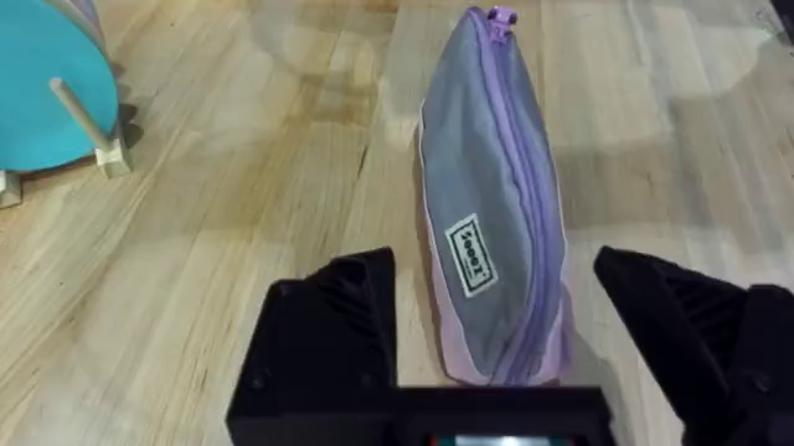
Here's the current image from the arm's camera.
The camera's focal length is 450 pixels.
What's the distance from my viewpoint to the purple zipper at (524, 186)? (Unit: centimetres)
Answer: 20.7 centimetres
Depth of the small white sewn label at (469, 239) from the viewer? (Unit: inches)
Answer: 9.0 inches
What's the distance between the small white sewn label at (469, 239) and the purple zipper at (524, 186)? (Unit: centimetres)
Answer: 3.9 centimetres
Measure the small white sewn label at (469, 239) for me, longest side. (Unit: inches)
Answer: 1.5 inches
